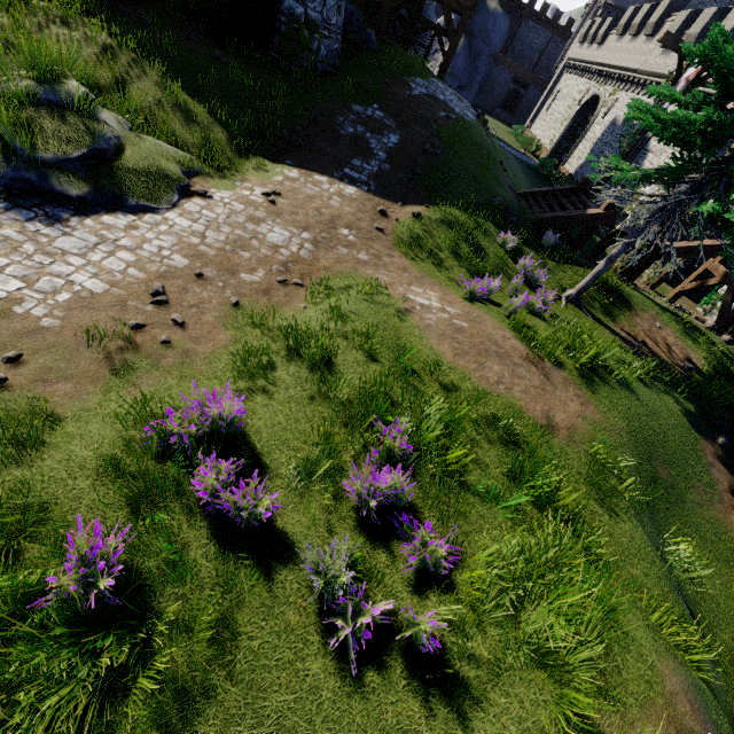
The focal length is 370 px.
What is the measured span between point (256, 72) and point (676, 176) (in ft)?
44.3

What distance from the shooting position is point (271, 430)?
16.4 ft

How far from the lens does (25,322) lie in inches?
201

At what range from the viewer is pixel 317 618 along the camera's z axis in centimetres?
360

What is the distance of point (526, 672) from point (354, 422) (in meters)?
3.17

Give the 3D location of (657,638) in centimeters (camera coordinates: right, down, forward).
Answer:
(327, 305, 413)

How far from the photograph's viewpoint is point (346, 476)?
15.5 feet

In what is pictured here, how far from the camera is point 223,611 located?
354cm

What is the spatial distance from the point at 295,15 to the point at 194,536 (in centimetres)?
1721

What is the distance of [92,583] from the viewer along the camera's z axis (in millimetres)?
3211

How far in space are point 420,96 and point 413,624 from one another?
60.6 ft

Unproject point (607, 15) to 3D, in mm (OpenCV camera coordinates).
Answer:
(28315, -41425, 43250)

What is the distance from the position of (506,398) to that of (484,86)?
199ft

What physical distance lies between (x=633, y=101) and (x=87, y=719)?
1348 centimetres

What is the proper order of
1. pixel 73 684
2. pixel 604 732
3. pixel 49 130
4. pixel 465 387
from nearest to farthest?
pixel 73 684 < pixel 604 732 < pixel 465 387 < pixel 49 130

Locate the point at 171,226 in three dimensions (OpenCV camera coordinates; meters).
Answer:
(-4.16, -2.99, 7.80)

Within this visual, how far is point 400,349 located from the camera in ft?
22.3

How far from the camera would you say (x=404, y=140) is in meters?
13.5

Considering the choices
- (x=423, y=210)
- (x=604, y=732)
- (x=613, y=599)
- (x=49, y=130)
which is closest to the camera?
(x=604, y=732)

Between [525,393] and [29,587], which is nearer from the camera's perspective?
[29,587]

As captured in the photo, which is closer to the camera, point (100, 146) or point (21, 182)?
point (21, 182)

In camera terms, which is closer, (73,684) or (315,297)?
(73,684)

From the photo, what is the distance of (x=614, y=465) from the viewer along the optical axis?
6004mm
